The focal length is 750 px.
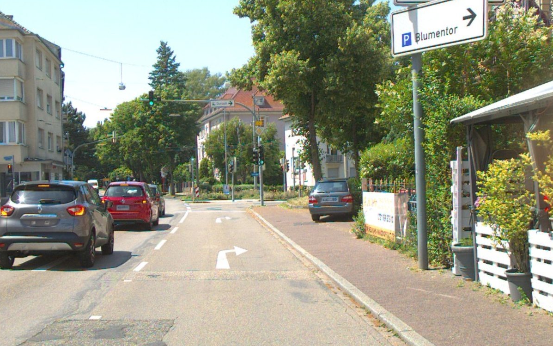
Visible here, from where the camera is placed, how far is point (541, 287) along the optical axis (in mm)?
8352

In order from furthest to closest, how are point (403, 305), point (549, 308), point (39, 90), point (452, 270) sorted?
1. point (39, 90)
2. point (452, 270)
3. point (403, 305)
4. point (549, 308)

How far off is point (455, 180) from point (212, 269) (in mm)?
4797

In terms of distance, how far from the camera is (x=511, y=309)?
837 centimetres

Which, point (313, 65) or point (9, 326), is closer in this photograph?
point (9, 326)

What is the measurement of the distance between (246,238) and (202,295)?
11.6m

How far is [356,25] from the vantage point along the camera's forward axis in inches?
1460

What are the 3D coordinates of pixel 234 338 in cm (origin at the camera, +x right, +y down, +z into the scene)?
(-42, 159, 751)

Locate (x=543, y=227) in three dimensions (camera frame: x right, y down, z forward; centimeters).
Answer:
(292, 57, 821)

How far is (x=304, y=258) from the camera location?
15795 mm

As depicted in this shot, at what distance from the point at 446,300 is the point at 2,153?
49.4m

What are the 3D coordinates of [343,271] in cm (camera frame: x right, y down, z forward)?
(117, 163, 1293)

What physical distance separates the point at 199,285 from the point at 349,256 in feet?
15.0

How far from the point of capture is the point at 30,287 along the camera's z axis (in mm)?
11453

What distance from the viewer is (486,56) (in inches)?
492

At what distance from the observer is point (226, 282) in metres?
11.7

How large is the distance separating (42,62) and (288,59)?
3178 centimetres

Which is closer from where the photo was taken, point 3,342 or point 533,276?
point 3,342

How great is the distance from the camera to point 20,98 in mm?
54802

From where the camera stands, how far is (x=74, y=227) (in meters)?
13.4

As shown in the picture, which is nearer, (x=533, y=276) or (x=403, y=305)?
(x=533, y=276)

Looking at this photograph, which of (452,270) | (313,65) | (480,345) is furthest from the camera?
(313,65)

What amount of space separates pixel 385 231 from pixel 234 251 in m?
3.48
